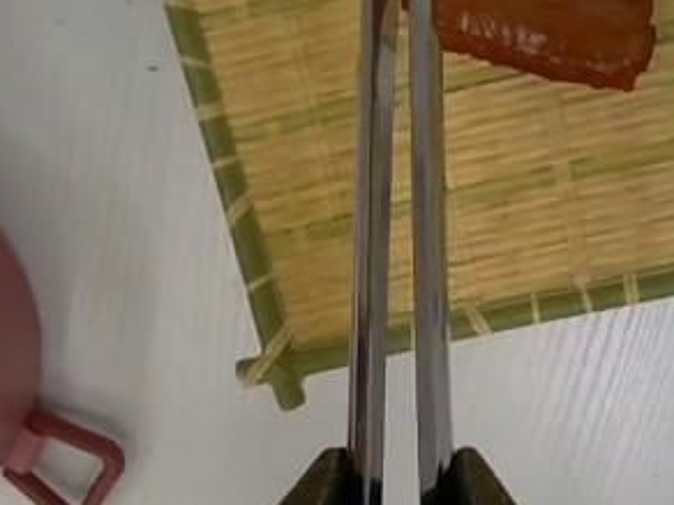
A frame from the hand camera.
> Which is closer: the surface at 573,93, the surface at 144,460?
The surface at 573,93
> How far is the surface at 181,98 from where the picture was taken?
11.6 inches
> The surface at 582,77 and the surface at 109,266: which one is nearer to the camera?
The surface at 582,77
